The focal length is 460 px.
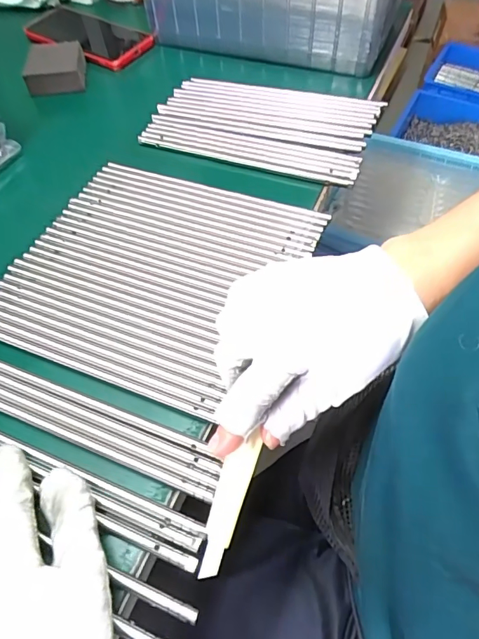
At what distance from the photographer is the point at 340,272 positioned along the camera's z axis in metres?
0.27

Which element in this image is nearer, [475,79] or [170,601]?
[170,601]

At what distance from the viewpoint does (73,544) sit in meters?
0.24

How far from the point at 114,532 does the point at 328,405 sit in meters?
0.14

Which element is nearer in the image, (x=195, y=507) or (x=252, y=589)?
(x=195, y=507)

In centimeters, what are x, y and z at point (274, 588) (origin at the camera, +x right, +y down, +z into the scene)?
(2.8, 21.8, 37.2)

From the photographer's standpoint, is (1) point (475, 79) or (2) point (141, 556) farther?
(1) point (475, 79)

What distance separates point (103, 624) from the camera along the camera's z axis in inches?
8.53

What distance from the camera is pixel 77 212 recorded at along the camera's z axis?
40.4cm

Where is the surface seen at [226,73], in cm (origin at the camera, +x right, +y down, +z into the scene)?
(-1.6, -29.8, 55.5)

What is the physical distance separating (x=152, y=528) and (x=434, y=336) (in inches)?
7.22

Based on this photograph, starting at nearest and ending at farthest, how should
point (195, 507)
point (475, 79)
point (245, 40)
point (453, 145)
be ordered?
1. point (195, 507)
2. point (245, 40)
3. point (453, 145)
4. point (475, 79)

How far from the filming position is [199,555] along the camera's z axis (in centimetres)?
24.9

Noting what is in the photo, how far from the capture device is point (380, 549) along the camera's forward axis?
0.22m

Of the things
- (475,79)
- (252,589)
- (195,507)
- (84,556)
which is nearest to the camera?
(84,556)

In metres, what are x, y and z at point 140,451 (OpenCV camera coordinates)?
(-0.061, 0.081, 0.284)

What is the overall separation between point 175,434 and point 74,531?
0.08 metres

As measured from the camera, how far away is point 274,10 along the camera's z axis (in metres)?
0.48

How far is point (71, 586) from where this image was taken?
22.5cm

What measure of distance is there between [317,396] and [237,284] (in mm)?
83

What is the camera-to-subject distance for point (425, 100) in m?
1.42

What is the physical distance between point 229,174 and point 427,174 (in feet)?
1.78

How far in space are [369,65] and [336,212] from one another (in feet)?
0.95
